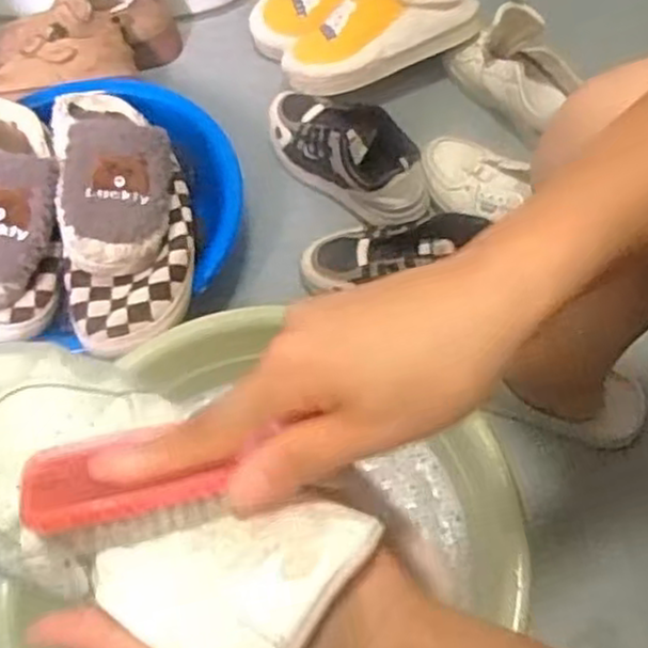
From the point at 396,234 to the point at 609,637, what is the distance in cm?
42.8

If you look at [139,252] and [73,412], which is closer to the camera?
[73,412]

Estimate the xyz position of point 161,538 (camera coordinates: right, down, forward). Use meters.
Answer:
(-0.060, 0.079, 0.303)

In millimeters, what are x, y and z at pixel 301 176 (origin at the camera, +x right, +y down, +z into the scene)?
(-27, -178, 934)

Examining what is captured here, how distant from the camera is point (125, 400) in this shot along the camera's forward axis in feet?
1.119

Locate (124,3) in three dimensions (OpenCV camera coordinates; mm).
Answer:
(-249, -399, 951)

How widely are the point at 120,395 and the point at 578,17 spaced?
3.922 ft

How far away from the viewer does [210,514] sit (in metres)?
0.309

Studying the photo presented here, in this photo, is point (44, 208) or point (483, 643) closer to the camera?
point (483, 643)

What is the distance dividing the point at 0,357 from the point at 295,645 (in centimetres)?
16.7

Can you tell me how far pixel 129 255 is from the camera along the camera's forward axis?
734mm

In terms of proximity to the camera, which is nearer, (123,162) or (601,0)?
(123,162)

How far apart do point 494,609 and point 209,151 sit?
54.4 centimetres

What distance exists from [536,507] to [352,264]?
0.998ft

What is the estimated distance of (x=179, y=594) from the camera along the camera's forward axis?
27.9cm

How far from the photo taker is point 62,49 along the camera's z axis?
2.977 ft

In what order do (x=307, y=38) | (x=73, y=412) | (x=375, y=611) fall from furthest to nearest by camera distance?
(x=307, y=38), (x=73, y=412), (x=375, y=611)

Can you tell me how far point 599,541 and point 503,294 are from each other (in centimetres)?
55.5

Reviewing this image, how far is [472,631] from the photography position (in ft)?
0.956

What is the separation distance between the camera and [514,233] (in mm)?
294

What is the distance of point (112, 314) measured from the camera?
733 millimetres

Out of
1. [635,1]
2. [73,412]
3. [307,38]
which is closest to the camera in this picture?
[73,412]

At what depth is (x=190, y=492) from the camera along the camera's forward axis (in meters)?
0.296
